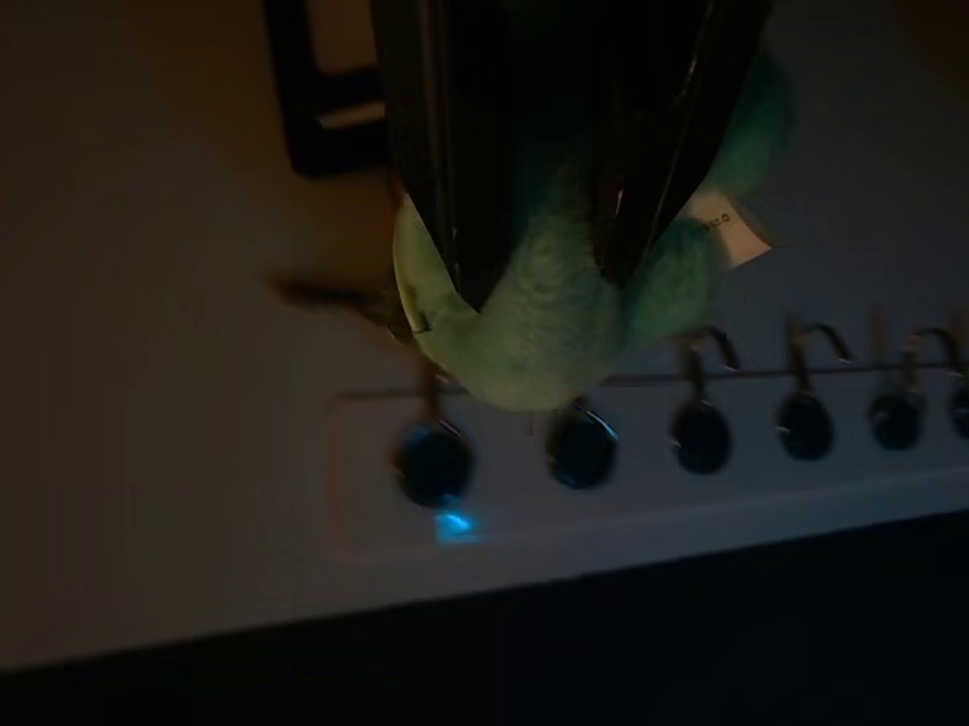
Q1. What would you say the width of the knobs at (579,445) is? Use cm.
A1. About 2.1 cm, judging by the image.

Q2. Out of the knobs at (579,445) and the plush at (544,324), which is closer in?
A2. The plush is closer to the camera.

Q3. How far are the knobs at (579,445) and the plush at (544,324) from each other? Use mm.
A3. My estimate is 82 mm.

